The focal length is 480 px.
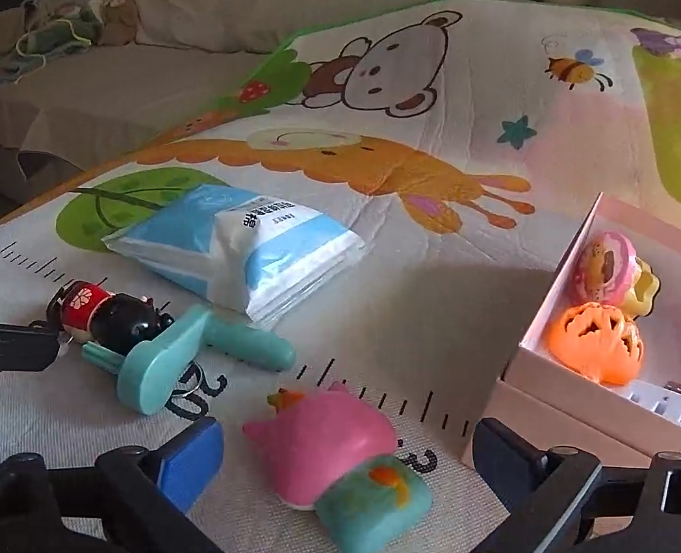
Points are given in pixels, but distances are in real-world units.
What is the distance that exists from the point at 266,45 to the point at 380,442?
4.541 ft

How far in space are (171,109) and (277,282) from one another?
2.435ft

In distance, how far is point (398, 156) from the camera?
1.652ft

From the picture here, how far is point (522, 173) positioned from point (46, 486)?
504mm

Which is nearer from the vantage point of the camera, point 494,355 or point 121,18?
point 494,355

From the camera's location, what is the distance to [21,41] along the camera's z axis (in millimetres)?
1202

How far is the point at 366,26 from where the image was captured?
752 mm

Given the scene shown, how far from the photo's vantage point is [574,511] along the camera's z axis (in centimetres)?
6.5

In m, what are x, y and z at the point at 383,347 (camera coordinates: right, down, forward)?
(0.022, 0.037, 0.249)

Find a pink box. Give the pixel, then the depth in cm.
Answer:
[587, 416], 14.5 cm

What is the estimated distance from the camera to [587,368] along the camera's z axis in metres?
0.231

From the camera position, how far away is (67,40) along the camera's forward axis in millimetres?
1282

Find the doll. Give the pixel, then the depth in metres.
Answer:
(106, 312), 0.209 metres

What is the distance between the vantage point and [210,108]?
79.5 centimetres

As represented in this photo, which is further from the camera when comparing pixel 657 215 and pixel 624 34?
pixel 624 34

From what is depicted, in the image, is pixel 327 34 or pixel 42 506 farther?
pixel 327 34

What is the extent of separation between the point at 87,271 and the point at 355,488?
0.733 ft

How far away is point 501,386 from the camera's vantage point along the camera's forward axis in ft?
0.531

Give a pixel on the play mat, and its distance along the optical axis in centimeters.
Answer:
(457, 143), 54.6 centimeters

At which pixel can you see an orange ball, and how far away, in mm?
(597, 342), 229 mm

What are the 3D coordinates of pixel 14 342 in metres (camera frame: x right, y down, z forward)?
(-0.122, 0.022, 0.150)
